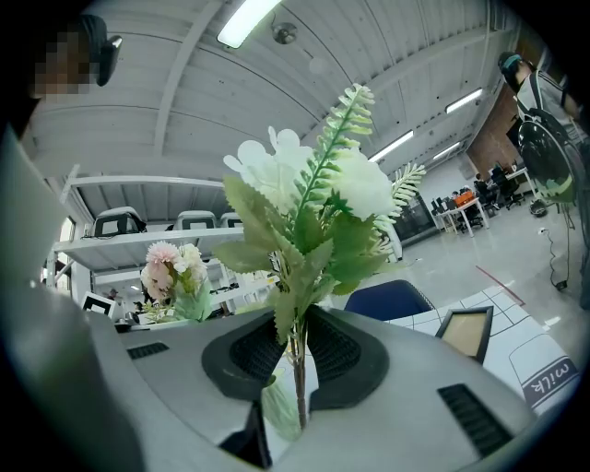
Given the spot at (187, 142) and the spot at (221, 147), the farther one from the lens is the spot at (221, 147).
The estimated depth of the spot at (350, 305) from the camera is 0.58m.
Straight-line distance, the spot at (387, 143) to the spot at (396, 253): 3.21m.
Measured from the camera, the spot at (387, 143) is 2.58m away.
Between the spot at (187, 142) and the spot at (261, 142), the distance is 1.05m.
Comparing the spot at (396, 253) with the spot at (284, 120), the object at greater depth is the spot at (396, 253).
